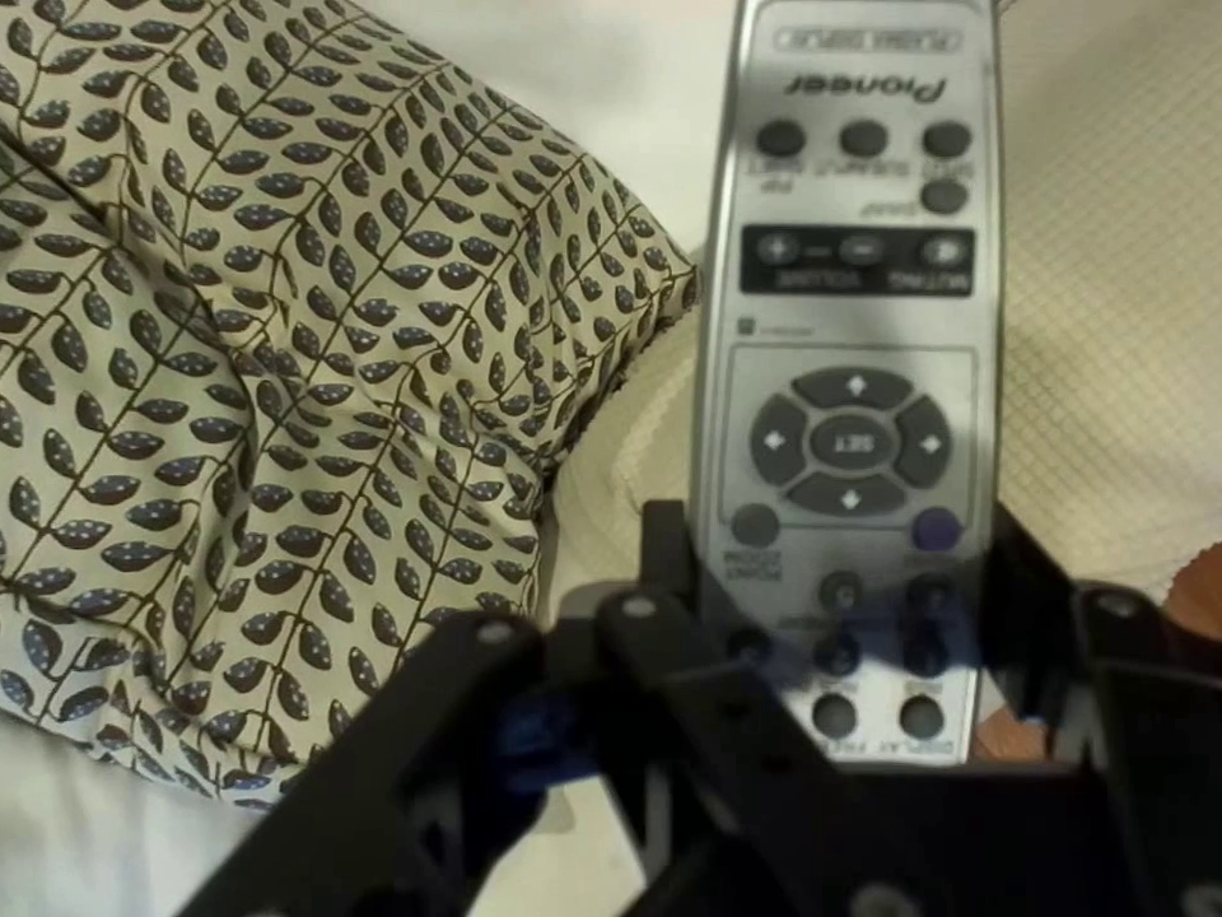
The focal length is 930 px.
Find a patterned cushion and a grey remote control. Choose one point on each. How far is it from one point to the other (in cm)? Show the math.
Patterned cushion: pixel (251, 294), depth ≈ 42.9 cm
Grey remote control: pixel (850, 322), depth ≈ 14.6 cm
Offset in the image plane ≈ 22.0 cm
Depth offset = 42.9 − 14.6 = 28.3 cm
Straight-line distance = √(offset in the image plane² + depth offset²) = √(22.0² + 28.3²) = 35.8 cm
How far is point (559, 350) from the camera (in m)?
0.49
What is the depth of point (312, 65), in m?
0.45
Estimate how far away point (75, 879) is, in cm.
36.5
